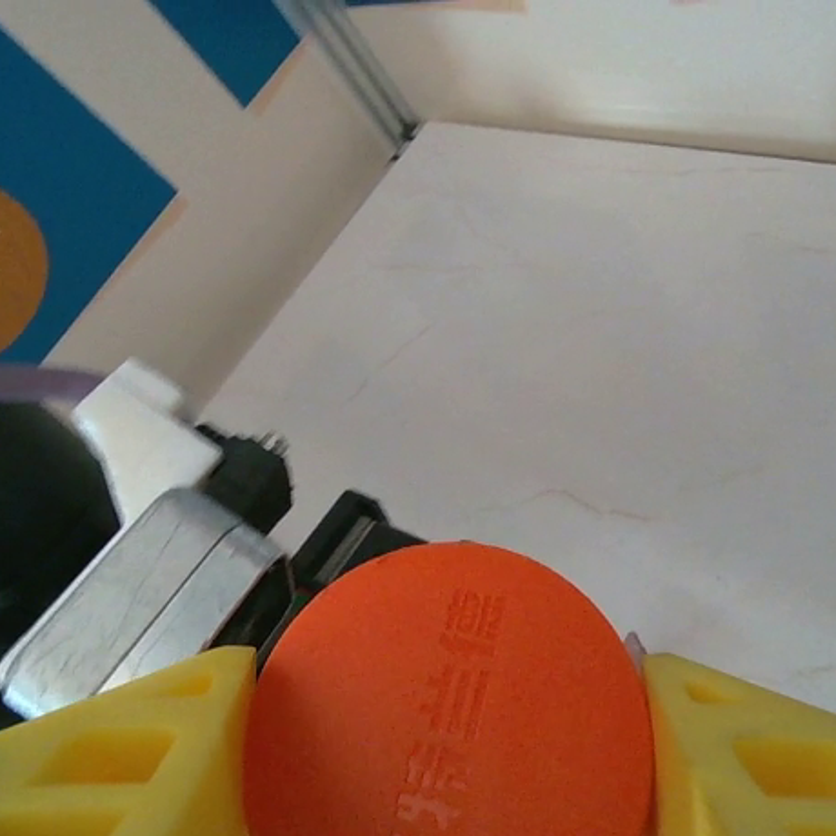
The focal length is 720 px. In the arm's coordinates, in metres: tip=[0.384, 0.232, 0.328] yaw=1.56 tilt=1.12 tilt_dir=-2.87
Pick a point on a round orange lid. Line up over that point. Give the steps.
Round orange lid: pixel (447, 718)
Spot straight below the gripper: (451, 691)
Offset right in the image ~ 0.005 m
Offset up in the image ~ -0.006 m
Image right, in the arm's axes = (cos(yaw), sin(yaw)) = (cos(1.56), sin(1.56)) = (0.011, 1.000)
Image up, in the arm's axes = (-sin(yaw), cos(yaw)) = (-1.000, 0.011)
Move = offset right * image right + offset up * image up = 0.005 * (0.011, 1.000) + (-0.006) * (-1.000, 0.011) = (0.006, 0.005) m
New position = tip + move = (0.384, 0.232) + (0.006, 0.005) = (0.390, 0.237) m
Distance to move = sqrt(0.006**2 + 0.005**2) = 0.008 m
Lined up before moving (within 0.02 m)? 0.008 < 0.02, so yes
